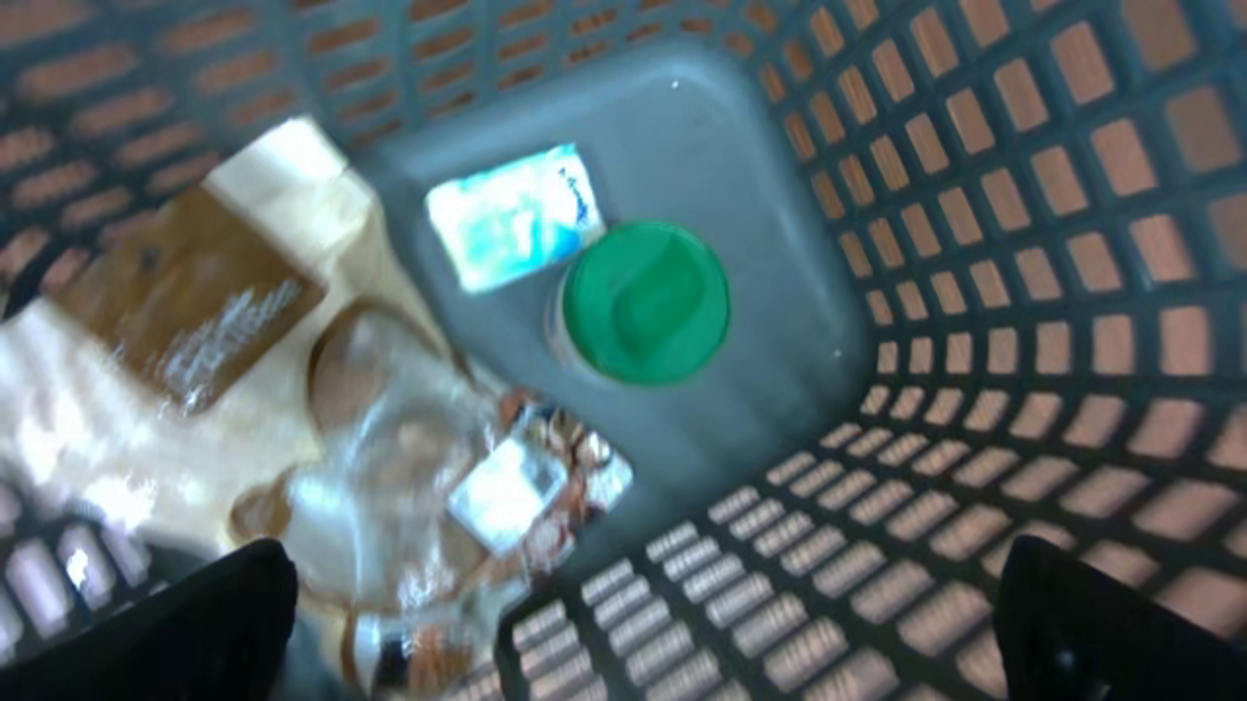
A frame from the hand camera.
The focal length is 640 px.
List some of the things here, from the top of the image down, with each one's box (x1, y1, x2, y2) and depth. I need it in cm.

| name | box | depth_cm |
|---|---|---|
| gray plastic basket | [0, 0, 1247, 701] | 27.2 |
| blue white packet | [427, 144, 606, 294] | 28.9 |
| brown snack bag | [55, 187, 325, 415] | 23.4 |
| green lidded container | [553, 220, 731, 386] | 24.7 |
| clear plastic package | [230, 306, 631, 697] | 27.7 |

